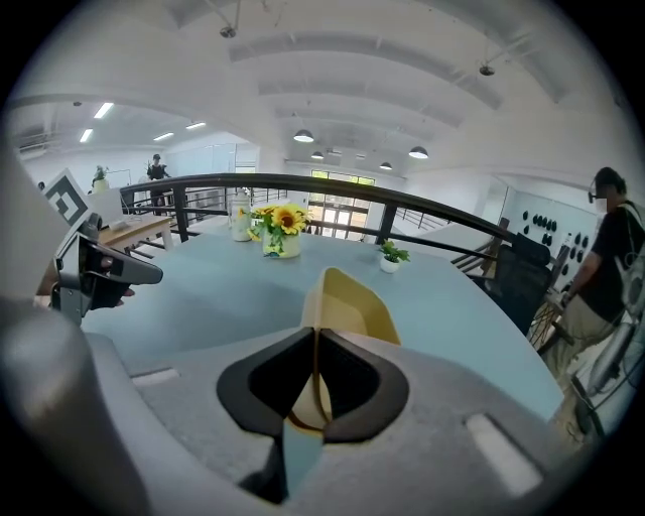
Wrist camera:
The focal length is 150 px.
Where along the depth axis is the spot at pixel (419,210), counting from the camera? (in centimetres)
71.0
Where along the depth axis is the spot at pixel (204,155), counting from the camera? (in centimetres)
393.5
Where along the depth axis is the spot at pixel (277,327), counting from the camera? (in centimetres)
25.0
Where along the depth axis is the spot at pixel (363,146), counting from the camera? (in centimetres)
487.3
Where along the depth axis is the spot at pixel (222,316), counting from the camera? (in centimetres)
24.4
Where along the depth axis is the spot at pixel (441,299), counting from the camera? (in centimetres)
36.5
